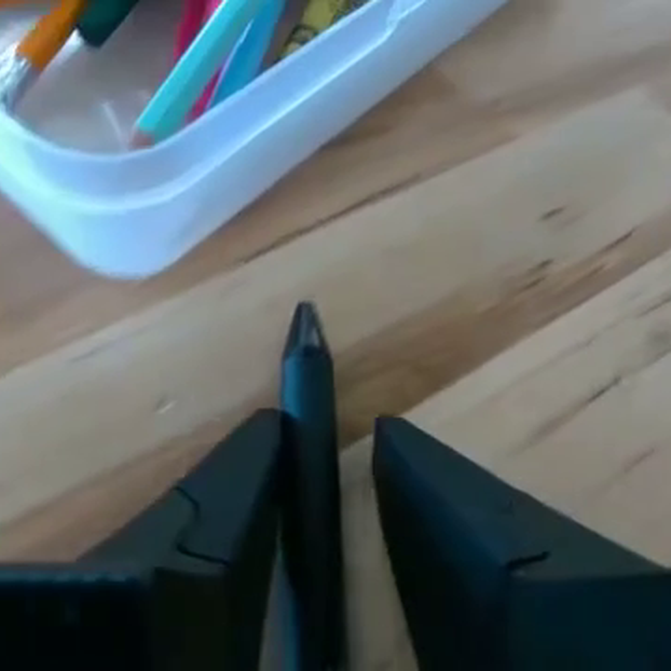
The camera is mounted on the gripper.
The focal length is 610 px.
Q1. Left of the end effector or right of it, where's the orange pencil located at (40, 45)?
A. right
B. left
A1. B. left

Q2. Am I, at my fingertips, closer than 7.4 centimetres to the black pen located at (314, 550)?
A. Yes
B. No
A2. A. Yes

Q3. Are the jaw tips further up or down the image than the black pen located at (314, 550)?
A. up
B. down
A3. A. up

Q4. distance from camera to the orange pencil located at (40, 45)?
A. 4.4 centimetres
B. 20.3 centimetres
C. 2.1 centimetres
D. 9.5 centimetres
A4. D. 9.5 centimetres

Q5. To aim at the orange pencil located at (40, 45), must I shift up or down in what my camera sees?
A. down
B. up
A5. B. up

